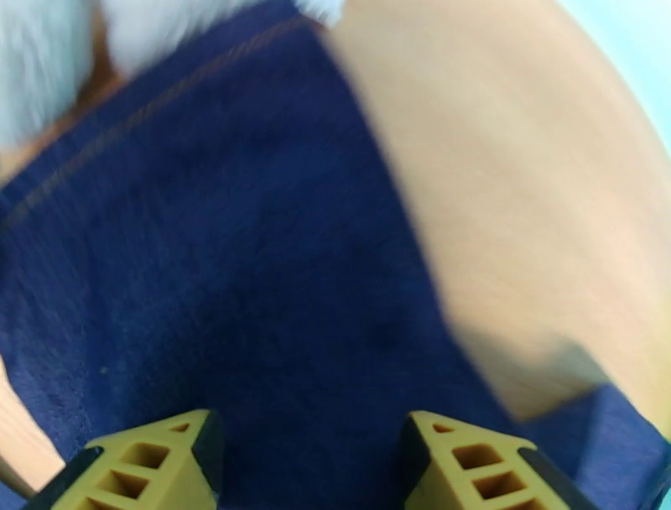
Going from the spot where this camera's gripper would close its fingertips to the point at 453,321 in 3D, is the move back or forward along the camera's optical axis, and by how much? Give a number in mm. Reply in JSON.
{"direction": "forward", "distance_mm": 31}

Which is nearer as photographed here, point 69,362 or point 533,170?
point 69,362

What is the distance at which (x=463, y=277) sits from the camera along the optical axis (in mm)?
123

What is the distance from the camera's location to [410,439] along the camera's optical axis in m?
0.08

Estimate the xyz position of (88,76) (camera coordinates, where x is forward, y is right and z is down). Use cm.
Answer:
(8.8, -7.8, -6.3)

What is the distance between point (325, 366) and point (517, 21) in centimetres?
21.9

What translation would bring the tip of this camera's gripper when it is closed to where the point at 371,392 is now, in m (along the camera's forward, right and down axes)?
(0.015, 0.016, -0.006)

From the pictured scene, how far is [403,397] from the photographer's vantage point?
0.11m

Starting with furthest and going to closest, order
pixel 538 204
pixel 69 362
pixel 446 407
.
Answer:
pixel 538 204 → pixel 446 407 → pixel 69 362

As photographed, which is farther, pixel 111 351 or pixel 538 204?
pixel 538 204

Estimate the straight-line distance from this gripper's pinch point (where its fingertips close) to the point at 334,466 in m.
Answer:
0.02

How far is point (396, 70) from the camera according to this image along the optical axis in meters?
0.12

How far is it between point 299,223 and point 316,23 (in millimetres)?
85

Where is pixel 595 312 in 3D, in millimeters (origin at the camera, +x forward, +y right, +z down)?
(140, 151, 29)

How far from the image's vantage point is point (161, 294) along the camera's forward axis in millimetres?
96

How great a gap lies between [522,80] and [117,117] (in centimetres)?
18.6

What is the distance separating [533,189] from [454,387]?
94mm

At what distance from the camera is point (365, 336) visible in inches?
4.26

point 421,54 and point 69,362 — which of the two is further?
point 421,54

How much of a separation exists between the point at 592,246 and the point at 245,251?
0.572 ft

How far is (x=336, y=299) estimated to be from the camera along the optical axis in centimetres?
10.8

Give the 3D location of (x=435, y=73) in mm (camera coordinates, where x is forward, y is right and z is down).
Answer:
(128, 52, -79)

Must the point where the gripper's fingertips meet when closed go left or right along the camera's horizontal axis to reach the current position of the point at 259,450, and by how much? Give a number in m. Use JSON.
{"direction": "left", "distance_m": 0.020}

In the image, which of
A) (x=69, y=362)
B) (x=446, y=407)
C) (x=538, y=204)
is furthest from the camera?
(x=538, y=204)

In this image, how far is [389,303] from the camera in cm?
11.2

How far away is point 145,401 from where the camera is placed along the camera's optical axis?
0.301 feet

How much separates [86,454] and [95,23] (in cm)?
11.5
